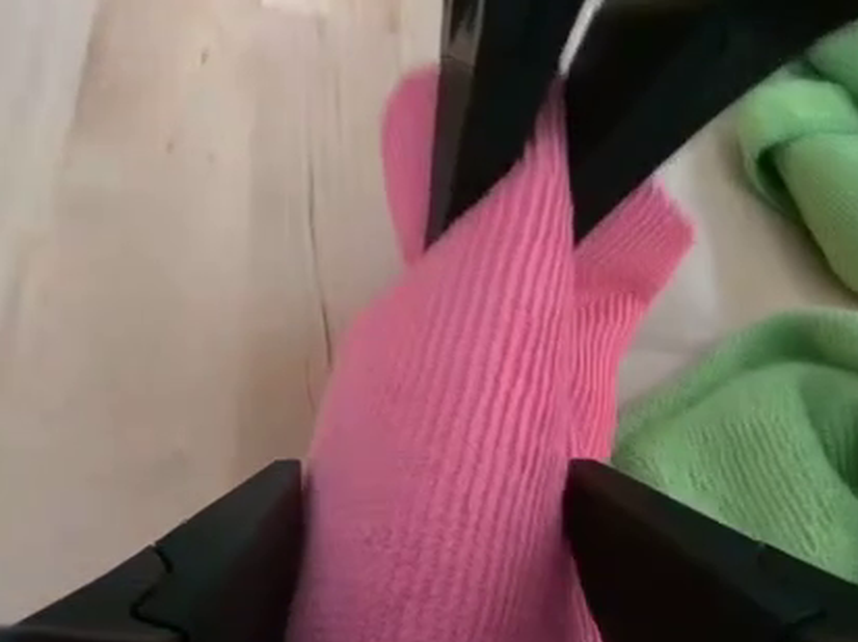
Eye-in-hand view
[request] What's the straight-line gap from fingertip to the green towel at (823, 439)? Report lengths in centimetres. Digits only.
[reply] 10.9
